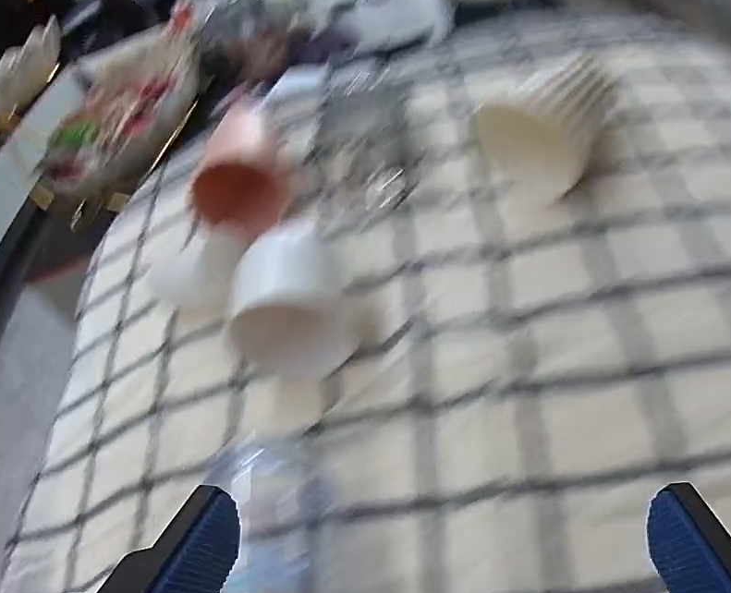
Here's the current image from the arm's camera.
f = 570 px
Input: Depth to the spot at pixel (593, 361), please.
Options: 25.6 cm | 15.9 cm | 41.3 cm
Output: 25.6 cm
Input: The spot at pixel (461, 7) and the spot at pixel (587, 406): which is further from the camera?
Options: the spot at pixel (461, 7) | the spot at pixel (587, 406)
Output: the spot at pixel (461, 7)
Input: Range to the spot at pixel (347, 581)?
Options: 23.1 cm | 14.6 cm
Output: 23.1 cm
